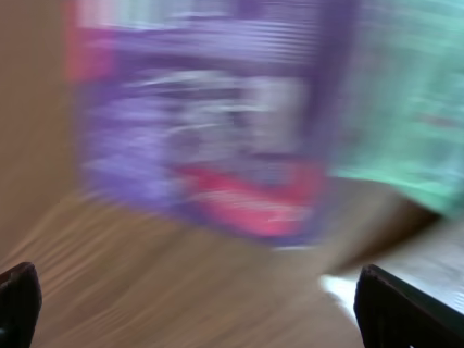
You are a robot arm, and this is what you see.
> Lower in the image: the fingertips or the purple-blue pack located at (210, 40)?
the fingertips
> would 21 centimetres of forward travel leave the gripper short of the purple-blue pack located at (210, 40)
no
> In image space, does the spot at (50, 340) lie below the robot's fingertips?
yes
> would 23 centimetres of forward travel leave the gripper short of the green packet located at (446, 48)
no
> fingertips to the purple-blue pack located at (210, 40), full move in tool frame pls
right: 0.7 centimetres; up: 4.7 centimetres; forward: 13.1 centimetres
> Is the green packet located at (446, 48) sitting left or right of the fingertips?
right
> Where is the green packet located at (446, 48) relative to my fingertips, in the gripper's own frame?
right: 12.1 centimetres; up: 4.7 centimetres; forward: 10.4 centimetres
